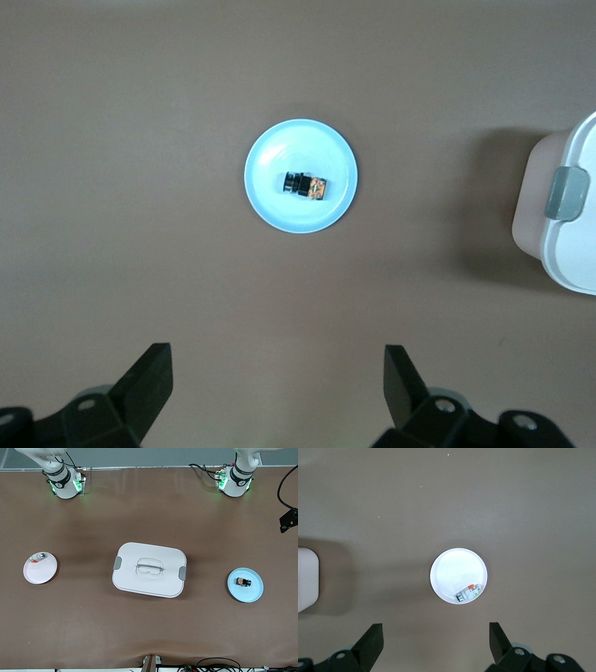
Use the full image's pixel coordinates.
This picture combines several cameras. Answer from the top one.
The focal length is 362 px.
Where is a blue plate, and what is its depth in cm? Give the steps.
Location: (279, 210)
Opposite edges: (301, 119), (301, 233)
Size in the image = 233 − 119 = 114 px
Real size ≈ 18.7 cm
Distance from the camera = focal length × real size ÷ size in the image = 362 × 18.7 ÷ 114 = 59.4 cm
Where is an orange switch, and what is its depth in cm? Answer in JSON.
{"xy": [306, 185], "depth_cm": 58.8}
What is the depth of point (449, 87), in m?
0.572
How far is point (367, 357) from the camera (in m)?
0.651
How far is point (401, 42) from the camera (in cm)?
56.6
